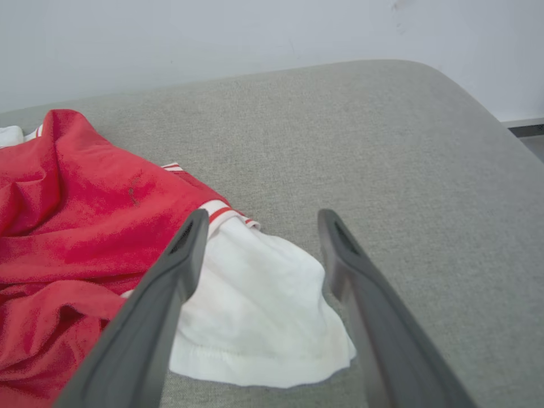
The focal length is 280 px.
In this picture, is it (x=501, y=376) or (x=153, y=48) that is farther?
(x=153, y=48)

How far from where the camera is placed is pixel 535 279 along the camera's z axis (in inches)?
7.31

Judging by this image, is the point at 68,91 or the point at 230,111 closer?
the point at 230,111

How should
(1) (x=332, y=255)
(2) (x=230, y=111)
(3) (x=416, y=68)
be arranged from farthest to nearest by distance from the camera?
1. (3) (x=416, y=68)
2. (2) (x=230, y=111)
3. (1) (x=332, y=255)

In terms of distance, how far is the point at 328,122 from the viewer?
0.949 feet

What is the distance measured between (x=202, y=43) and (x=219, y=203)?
0.460m

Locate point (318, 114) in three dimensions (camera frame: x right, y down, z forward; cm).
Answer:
(5.0, -9.7, 30.0)

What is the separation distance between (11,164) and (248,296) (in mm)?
222

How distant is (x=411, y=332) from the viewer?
65 mm

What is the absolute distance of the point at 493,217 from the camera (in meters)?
0.216

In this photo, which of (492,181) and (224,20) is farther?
(224,20)

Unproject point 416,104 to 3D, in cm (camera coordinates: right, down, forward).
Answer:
(16.1, -11.2, 31.3)

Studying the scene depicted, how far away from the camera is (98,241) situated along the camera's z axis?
16.7 centimetres

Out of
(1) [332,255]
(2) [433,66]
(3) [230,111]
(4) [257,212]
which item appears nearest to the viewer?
(1) [332,255]

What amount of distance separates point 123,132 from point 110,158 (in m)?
0.118

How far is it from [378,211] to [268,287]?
11.3 cm

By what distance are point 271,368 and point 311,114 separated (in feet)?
0.798

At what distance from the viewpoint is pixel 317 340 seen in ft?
0.505

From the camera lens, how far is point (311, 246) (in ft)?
0.660

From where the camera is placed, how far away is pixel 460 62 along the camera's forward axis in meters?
0.587

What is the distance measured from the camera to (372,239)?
20.4cm

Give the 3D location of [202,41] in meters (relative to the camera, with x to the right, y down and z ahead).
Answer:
(-0.130, -0.302, 0.497)

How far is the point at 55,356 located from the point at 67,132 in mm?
190
